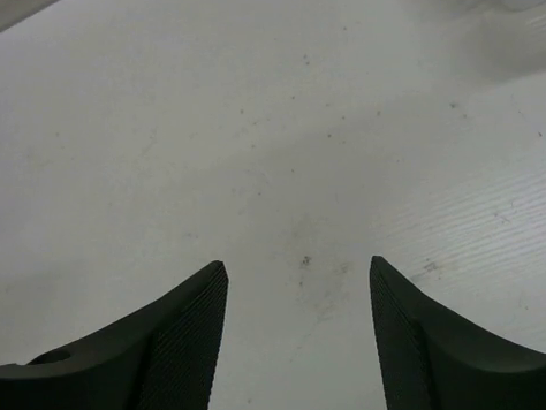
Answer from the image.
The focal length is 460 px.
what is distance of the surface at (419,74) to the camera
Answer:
roughly 0.369 m
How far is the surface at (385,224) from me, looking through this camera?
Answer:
roughly 0.346 m
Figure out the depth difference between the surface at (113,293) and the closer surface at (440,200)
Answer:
roughly 0.100 m
